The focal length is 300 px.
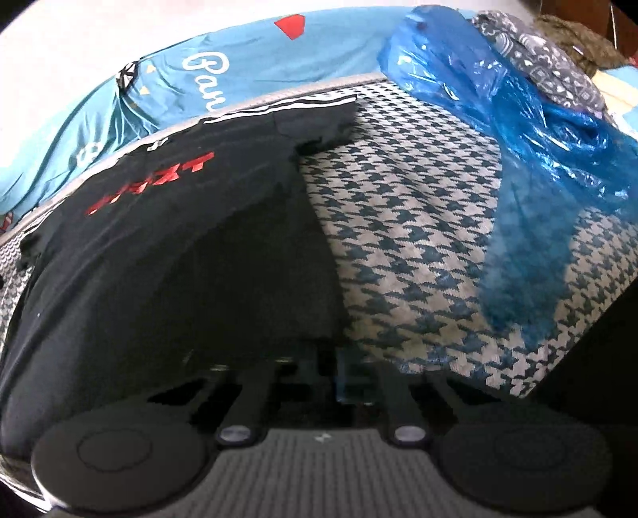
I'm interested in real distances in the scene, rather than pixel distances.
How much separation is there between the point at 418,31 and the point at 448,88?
152 millimetres

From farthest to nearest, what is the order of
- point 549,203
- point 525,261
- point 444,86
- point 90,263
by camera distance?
point 444,86 > point 90,263 > point 549,203 > point 525,261

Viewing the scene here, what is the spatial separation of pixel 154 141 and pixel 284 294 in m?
0.447

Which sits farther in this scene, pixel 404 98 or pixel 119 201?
pixel 404 98

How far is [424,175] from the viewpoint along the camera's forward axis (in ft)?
0.874

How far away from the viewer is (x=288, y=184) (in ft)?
0.902

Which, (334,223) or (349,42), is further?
(349,42)

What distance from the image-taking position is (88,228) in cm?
30.5

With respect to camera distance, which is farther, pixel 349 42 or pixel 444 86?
pixel 349 42

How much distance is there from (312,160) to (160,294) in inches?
8.31

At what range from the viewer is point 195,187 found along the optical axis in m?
0.307

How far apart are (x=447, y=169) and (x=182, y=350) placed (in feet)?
0.933

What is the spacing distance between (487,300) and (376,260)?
0.081m

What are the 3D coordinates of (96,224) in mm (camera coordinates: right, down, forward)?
(-299, -69, 307)

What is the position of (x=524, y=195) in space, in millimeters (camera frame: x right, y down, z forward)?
(186, -74, 220)

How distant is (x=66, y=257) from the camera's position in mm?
278

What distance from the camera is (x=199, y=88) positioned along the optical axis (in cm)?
43.5

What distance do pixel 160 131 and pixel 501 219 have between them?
552 mm

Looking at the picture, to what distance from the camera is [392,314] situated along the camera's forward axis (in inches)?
6.94

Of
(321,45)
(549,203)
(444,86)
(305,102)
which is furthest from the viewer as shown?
(321,45)

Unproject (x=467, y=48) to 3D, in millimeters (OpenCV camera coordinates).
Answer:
(153, -240, 215)

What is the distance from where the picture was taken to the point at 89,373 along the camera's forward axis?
0.581 ft

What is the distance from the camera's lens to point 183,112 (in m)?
0.449
